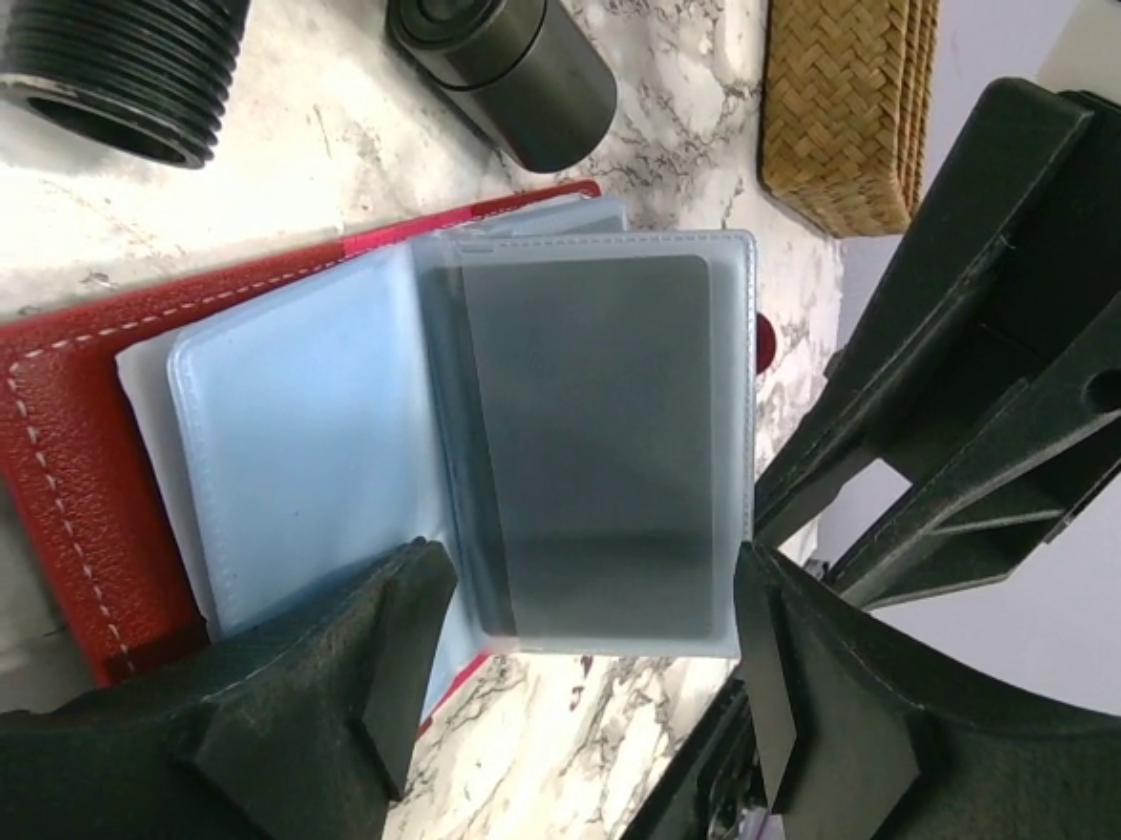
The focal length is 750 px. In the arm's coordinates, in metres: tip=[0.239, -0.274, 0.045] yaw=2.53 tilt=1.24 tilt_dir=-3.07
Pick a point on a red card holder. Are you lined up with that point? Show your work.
Red card holder: at (79, 472)
Where the gripper would land, going straight down: (511, 550)
Offset right in the picture: about -0.075 m
Offset up in the picture: about 0.033 m
Picture right, in the arm's axes = (cos(yaw), sin(yaw)) = (cos(2.53), sin(2.53)) = (-0.819, 0.574)
Picture up, in the arm's axes = (-sin(yaw), cos(yaw)) = (-0.574, -0.819)
Move = offset right * picture right + offset up * picture up = -0.075 * (-0.819, 0.574) + 0.033 * (-0.574, -0.819) = (0.042, -0.070) m
Goal = tip + move = (0.239, -0.274) + (0.042, -0.070) = (0.281, -0.344) m
Distance to move = sqrt(0.042^2 + (-0.070)^2) = 0.082 m
Lined up (within 0.02 m)? 0.082 >= 0.02, so no
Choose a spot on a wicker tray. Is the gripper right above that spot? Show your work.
Wicker tray: at (850, 62)
Where the gripper would land, going straight down: (511, 550)
Offset right in the picture: about 0.256 m
Offset up in the picture: about 0.154 m
Picture right, in the arm's axes = (cos(yaw), sin(yaw)) = (cos(2.53), sin(2.53)) = (-0.819, 0.574)
Picture up, in the arm's axes = (-sin(yaw), cos(yaw)) = (-0.574, -0.819)
Move = offset right * picture right + offset up * picture up = 0.256 * (-0.819, 0.574) + 0.154 * (-0.574, -0.819) = (-0.298, 0.021) m
Goal = tip + move = (0.239, -0.274) + (-0.298, 0.021) = (-0.059, -0.253) m
Distance to move = sqrt((-0.298)^2 + 0.021^2) = 0.299 m
Lined up (within 0.02 m)? 0.299 >= 0.02, so no
